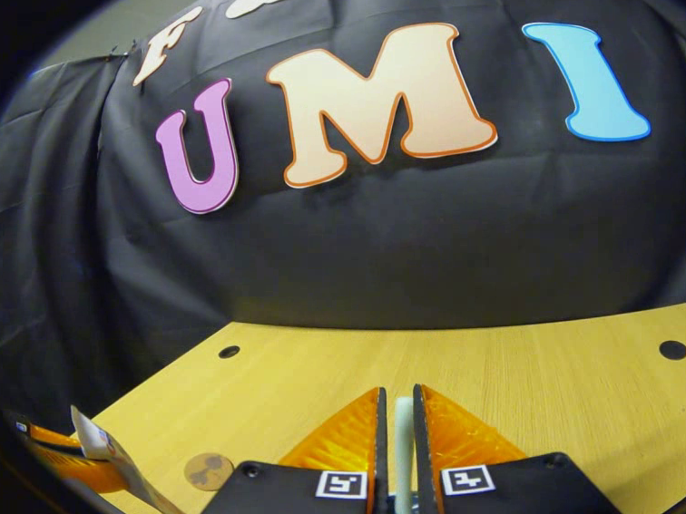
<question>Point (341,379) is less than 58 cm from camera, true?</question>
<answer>yep</answer>
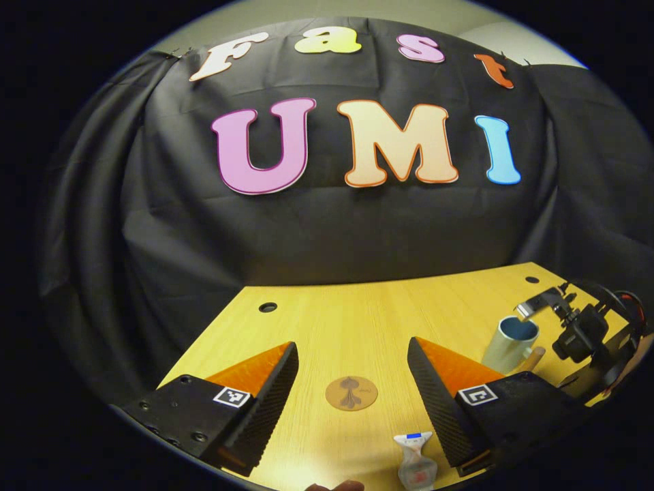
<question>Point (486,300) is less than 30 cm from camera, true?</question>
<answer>nope</answer>
